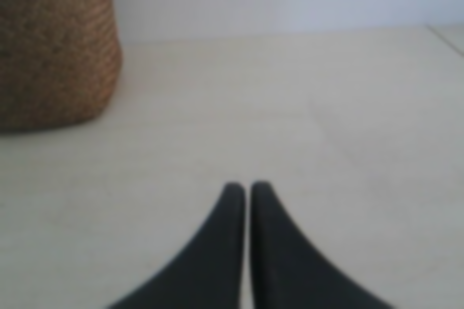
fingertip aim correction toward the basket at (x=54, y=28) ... left 20.0 cm, up 0.4 cm
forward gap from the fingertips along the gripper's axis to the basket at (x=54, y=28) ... 31.3 cm
